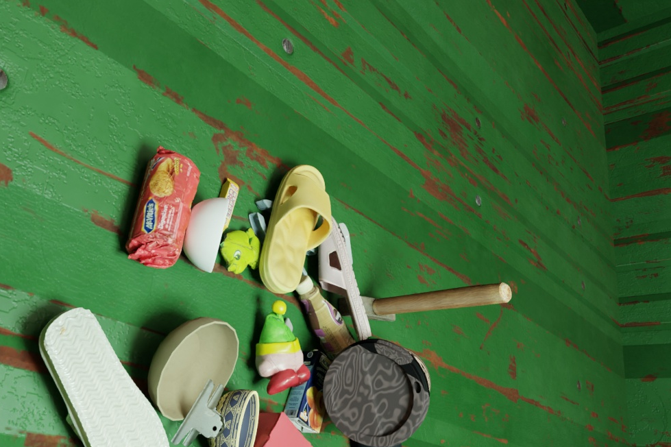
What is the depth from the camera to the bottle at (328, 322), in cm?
112.5
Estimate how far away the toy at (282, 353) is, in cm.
102.6
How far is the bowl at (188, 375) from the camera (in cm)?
87.8
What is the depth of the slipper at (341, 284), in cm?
115.0
